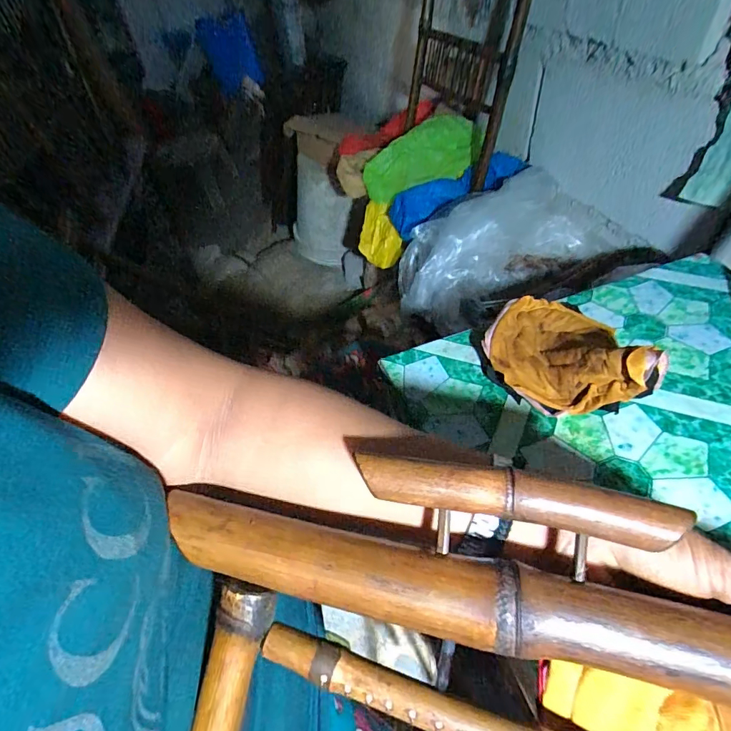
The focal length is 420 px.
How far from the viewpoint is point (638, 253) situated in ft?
2.110

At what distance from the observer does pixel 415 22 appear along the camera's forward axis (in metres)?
1.038

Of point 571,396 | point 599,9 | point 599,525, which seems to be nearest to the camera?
point 599,525

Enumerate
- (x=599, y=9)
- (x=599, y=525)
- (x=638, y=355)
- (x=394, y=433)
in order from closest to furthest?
(x=599, y=525) < (x=394, y=433) < (x=638, y=355) < (x=599, y=9)

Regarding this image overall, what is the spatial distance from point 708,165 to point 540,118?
340mm

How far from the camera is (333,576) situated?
0.669ft

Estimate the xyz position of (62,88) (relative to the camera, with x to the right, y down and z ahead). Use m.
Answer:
(-0.865, -0.792, 1.190)

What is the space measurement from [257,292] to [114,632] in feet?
5.037

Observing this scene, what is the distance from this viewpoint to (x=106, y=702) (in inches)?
6.36

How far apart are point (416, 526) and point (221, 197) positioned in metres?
2.303

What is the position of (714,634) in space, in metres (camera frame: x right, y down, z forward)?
(0.148, 0.114, 0.177)

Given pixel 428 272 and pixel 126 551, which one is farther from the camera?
pixel 428 272

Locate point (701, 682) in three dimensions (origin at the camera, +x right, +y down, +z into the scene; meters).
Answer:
(0.139, 0.131, 0.173)

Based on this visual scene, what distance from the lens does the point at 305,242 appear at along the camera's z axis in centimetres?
143.5

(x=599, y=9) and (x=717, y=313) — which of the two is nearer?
(x=717, y=313)

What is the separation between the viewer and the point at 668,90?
1.770ft

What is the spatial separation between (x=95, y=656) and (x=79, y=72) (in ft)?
5.392

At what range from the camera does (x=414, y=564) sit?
0.670 feet

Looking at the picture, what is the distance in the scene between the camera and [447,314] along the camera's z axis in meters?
0.680

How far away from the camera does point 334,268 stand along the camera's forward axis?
1.379 m

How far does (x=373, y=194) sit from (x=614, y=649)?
2.964ft

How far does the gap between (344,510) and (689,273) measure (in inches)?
18.69
